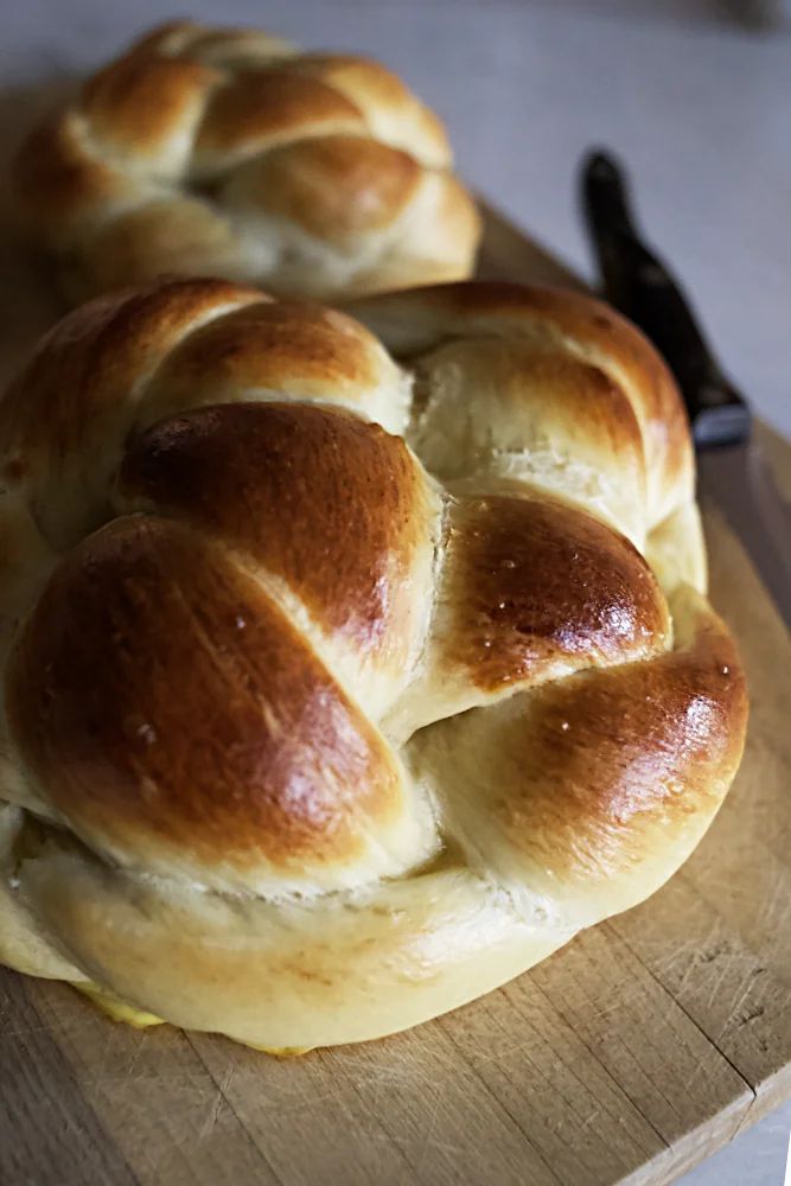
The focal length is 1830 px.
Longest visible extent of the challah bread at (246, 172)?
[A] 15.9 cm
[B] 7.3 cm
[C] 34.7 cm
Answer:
[A]
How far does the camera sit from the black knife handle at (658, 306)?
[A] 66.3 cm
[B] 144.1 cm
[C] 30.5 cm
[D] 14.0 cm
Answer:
[A]
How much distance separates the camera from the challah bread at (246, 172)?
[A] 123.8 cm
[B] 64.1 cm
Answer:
[B]
